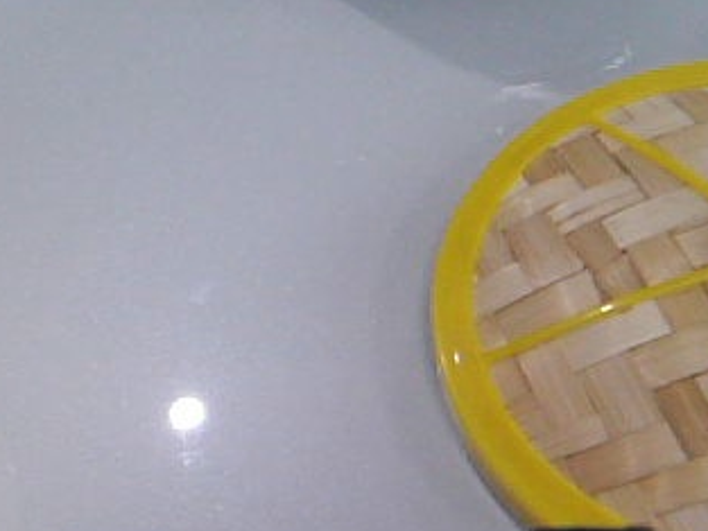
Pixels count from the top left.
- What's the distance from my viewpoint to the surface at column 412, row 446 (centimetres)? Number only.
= 37.8
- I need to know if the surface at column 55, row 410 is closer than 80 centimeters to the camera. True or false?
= True.
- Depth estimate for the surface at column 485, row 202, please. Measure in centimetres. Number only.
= 40.9
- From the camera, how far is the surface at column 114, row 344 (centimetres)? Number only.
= 41.7
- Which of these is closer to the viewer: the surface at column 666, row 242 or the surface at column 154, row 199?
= surface at column 666, row 242
